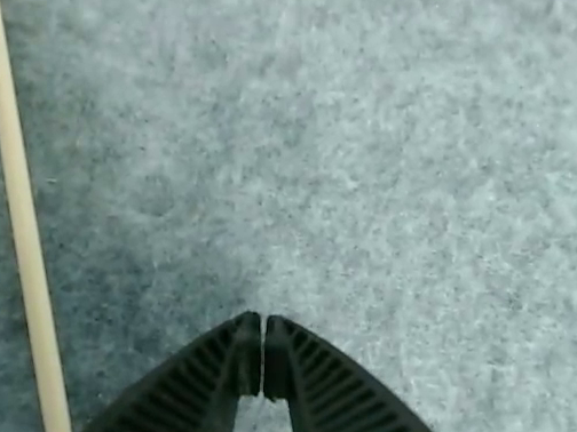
How far is the spot at (x=555, y=39) away from the mat stick seen at (x=21, y=216) in meters?
=> Around 0.178 m.
camera to the mat stick seen at (x=21, y=216) distance pls
Answer in meters.
=> Around 0.140 m.
Please tell me whether the spot at (x=555, y=39) or the spot at (x=260, y=246) is farther from the camera.
=> The spot at (x=555, y=39).
what is distance between the spot at (x=199, y=13) and the spot at (x=488, y=430)
Answer in meters.
=> Around 0.149 m.
Which one is more distant from the lens: the spot at (x=54, y=392) or the spot at (x=180, y=380)?
=> The spot at (x=54, y=392).
What depth would a depth sensor at the camera report for the spot at (x=199, y=13) in meters?
=> Around 0.164 m.
What distance separates the spot at (x=488, y=430) from the camera in meters?
=> Around 0.140 m.
Tell me the distance between the spot at (x=196, y=218) and the spot at (x=260, y=246). Answer in meters.
=> Around 0.020 m.
